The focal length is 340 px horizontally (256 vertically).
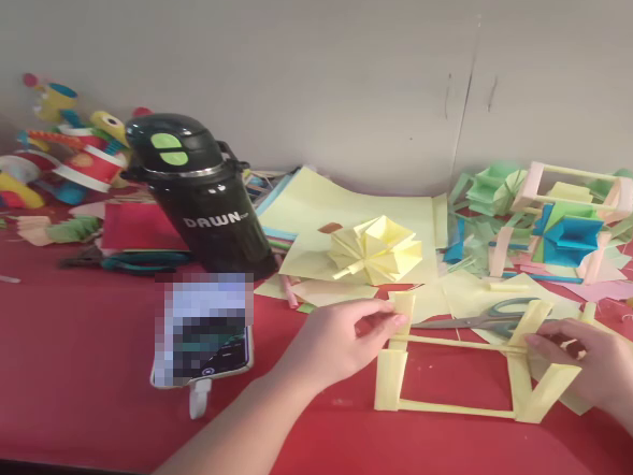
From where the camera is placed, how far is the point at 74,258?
0.580 metres

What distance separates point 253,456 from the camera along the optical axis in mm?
224

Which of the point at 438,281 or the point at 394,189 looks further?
the point at 394,189

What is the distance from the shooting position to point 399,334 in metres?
0.337

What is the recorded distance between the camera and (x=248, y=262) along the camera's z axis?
0.459 m

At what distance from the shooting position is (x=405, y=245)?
0.388m

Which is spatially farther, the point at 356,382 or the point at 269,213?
the point at 269,213

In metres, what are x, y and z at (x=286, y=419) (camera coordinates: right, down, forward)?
(-0.025, 0.179, 0.243)

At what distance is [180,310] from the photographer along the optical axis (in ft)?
1.332

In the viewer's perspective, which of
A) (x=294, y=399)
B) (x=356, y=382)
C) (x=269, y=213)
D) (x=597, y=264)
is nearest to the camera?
(x=294, y=399)

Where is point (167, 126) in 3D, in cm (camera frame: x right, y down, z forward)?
(-12.1, -12.5, 38.6)

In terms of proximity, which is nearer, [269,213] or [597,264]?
[597,264]

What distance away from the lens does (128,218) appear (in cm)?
55.4

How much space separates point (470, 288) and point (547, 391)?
0.702 ft

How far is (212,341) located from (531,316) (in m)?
0.300

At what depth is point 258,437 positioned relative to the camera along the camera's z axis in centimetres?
23.1

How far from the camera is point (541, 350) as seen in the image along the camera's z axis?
26.3 centimetres

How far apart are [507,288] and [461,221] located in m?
0.208

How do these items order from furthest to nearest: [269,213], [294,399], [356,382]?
[269,213] → [356,382] → [294,399]

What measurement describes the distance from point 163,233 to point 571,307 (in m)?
0.555

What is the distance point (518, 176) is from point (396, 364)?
45.4 centimetres

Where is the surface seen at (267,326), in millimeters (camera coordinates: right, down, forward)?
(-55, 132, 397)

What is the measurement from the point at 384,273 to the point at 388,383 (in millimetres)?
192
